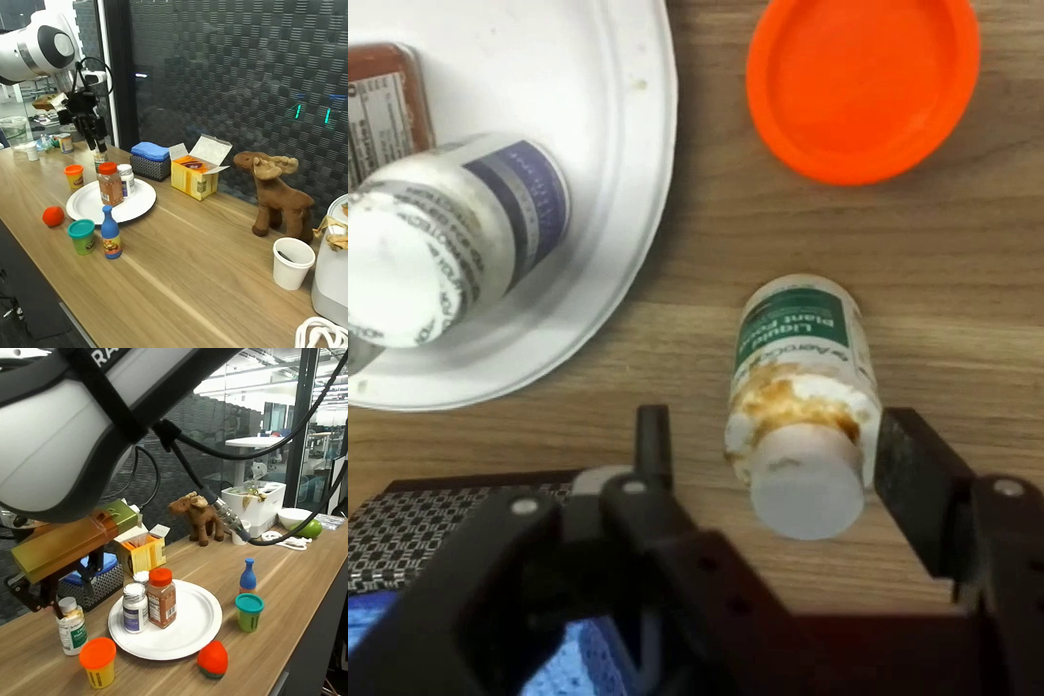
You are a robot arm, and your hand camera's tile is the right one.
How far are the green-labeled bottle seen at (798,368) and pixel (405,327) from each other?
~99 millimetres

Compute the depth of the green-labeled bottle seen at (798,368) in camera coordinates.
~181 millimetres

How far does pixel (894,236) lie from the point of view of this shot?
~236 millimetres

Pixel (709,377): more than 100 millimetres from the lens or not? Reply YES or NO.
YES

